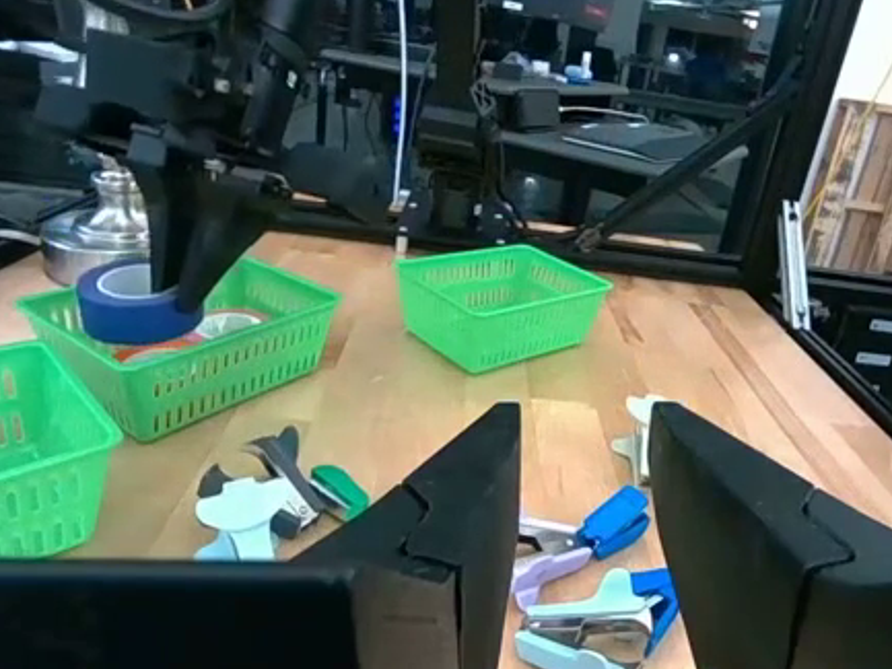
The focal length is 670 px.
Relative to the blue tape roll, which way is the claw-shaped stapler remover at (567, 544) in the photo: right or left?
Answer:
right
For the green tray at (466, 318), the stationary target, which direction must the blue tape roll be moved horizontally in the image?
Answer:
right
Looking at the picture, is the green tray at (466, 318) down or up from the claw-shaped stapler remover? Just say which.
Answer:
up
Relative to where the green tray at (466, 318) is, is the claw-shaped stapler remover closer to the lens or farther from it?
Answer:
closer
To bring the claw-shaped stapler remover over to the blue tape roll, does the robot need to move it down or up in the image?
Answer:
up
